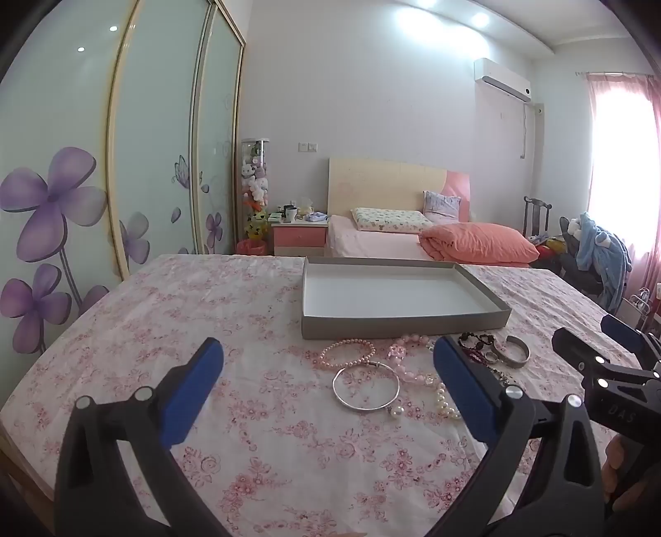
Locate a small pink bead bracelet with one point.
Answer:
(347, 351)

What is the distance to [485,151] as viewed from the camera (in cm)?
221.3

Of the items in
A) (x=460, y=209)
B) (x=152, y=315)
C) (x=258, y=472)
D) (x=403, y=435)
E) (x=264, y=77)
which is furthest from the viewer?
(x=460, y=209)

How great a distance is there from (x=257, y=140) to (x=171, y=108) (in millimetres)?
1025

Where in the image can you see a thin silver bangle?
(365, 388)

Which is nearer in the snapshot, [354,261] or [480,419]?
[480,419]

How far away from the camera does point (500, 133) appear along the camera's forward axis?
212.9 centimetres

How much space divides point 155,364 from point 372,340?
276 mm

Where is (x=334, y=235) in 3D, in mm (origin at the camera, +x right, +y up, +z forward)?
(35, 256, 1877)

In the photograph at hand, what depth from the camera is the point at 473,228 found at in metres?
1.36

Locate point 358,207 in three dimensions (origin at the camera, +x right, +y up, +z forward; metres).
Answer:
(0.265, 0.556, 2.235)

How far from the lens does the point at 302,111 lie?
2007 millimetres

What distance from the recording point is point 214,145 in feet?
5.26

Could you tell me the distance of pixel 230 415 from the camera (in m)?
0.20

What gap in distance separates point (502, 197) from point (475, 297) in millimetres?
2833

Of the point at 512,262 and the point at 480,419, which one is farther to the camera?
the point at 512,262

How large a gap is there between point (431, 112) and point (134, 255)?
8.833 feet

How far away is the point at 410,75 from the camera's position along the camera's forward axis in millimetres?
1891

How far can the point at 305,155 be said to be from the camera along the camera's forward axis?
2174 millimetres
